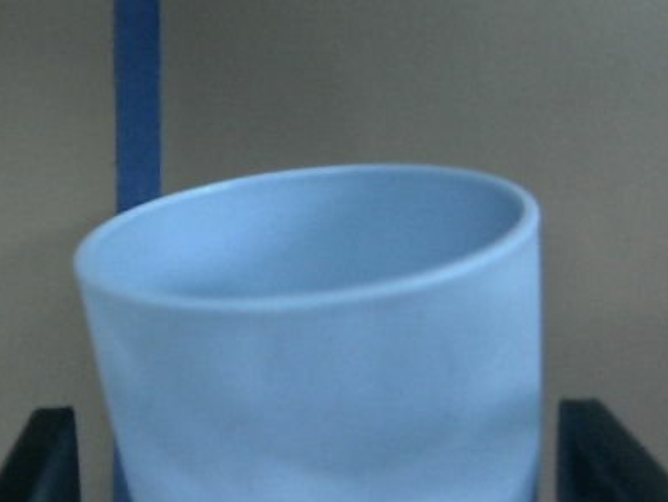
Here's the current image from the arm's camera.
how far to the pale blue cup at <320, 358> from the fingertips
(in mm)
Answer:
31 mm
